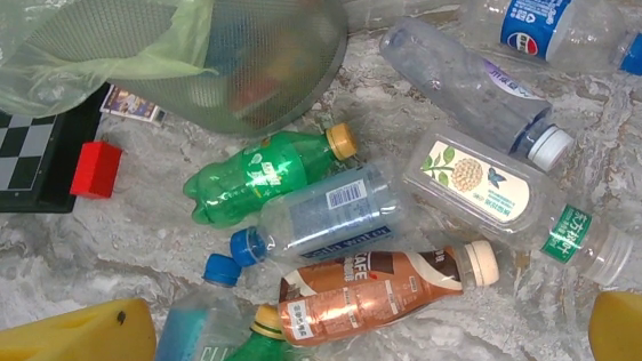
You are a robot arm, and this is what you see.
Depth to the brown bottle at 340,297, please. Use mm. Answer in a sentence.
Looking through the camera, the brown bottle at 340,297 is about 320 millimeters away.
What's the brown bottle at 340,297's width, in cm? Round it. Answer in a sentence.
A gripper closing on the brown bottle at 340,297 needs an opening of about 5 centimeters.
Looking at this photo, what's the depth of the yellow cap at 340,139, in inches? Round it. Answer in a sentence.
The yellow cap at 340,139 has a depth from the camera of 15 inches.
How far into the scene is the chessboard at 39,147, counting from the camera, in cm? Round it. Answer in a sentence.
The depth of the chessboard at 39,147 is 51 centimeters.
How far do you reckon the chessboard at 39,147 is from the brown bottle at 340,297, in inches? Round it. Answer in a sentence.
The distance of the chessboard at 39,147 from the brown bottle at 340,297 is about 17 inches.
